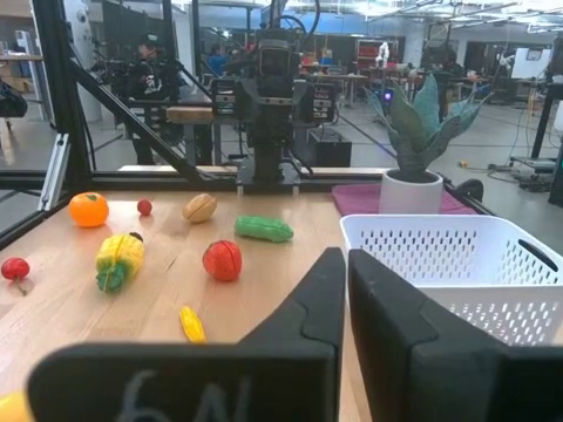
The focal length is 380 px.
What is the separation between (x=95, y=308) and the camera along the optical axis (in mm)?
409

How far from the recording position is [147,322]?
388 millimetres

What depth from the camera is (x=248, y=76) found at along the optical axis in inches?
23.08

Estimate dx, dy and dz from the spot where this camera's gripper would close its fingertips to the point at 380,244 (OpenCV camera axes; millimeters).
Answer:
(98, 21, 330)

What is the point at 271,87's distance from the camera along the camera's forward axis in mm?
580

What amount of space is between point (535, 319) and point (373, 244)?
0.178m

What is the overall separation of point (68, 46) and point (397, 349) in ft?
2.559

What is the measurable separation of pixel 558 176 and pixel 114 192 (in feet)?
12.008

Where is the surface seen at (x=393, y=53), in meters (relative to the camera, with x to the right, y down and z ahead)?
(1.268, -1.779, 4.189)

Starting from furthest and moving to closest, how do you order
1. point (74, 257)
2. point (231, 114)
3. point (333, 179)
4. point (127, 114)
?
point (333, 179) → point (127, 114) → point (231, 114) → point (74, 257)

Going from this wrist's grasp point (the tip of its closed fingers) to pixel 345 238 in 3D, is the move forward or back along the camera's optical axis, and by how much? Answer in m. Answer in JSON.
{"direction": "forward", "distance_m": 0.265}

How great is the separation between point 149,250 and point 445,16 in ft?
14.811

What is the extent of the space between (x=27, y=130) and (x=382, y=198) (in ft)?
15.497

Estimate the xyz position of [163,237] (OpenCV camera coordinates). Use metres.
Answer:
(-0.170, 0.038, 0.569)

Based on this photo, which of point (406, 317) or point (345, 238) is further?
point (345, 238)

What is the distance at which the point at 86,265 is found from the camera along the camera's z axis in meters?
0.491

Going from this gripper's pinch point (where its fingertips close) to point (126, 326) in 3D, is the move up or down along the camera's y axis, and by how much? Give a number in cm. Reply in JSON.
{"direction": "down", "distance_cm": 9.5}

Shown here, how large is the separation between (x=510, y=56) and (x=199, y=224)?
4571mm

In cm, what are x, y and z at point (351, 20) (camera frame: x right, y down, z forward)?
(78.6, -212.9, 417.8)

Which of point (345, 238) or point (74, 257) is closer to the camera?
point (345, 238)

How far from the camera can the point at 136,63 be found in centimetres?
220.6

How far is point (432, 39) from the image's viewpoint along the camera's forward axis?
13.336ft

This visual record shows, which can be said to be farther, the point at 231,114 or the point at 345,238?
the point at 231,114

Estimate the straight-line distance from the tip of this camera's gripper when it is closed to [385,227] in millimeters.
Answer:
342

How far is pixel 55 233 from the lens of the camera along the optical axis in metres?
0.580

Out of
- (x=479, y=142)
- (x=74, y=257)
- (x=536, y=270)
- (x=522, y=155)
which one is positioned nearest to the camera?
(x=536, y=270)

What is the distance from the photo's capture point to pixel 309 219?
2.107 ft
